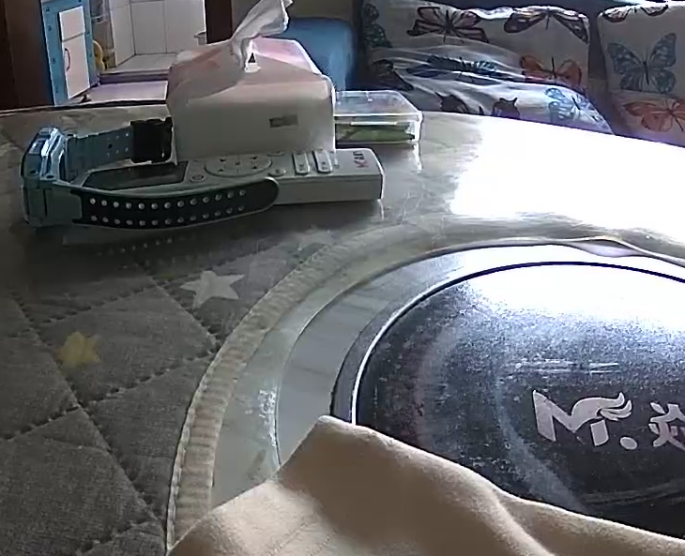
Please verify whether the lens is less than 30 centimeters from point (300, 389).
yes
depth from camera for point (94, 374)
22.3 centimeters
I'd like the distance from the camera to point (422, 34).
175.6 centimeters
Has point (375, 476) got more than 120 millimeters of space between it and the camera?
yes
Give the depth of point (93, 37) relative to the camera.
354.2 centimeters
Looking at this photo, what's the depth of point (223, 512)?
14.2 centimeters
